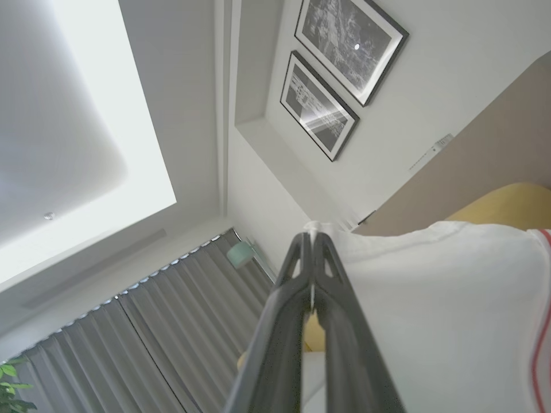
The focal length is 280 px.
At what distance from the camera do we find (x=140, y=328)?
3224 millimetres

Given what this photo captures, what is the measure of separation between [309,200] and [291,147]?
1.583ft

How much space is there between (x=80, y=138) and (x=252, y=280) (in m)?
2.376

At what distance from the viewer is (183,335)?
324.8 cm

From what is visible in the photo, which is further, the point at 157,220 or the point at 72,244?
the point at 157,220

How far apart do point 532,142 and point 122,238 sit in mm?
3349

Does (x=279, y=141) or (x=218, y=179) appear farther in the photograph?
(x=218, y=179)

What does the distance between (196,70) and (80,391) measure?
3.270 meters

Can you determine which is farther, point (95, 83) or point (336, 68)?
point (95, 83)

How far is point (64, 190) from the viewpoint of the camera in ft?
7.548

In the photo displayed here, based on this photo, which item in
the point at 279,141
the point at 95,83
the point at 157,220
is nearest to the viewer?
the point at 95,83

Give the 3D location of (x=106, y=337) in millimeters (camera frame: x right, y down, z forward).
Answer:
(-1822, 1422, 3140)

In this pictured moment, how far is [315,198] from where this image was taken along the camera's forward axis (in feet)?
6.845

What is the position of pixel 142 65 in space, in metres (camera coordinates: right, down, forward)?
(-0.781, -0.836, 1.763)

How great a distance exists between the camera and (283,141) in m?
2.285

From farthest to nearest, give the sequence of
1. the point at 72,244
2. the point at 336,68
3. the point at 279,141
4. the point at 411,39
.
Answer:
the point at 72,244
the point at 279,141
the point at 336,68
the point at 411,39

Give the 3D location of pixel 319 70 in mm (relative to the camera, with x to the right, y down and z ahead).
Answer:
(255, -777, 1596)

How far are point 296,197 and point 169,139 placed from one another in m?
1.132

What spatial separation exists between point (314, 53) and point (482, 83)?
2.970ft

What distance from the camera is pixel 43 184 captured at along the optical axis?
2160 mm

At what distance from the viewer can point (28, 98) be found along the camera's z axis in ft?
5.411

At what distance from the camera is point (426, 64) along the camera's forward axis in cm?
111.5

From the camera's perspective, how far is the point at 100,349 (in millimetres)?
3080
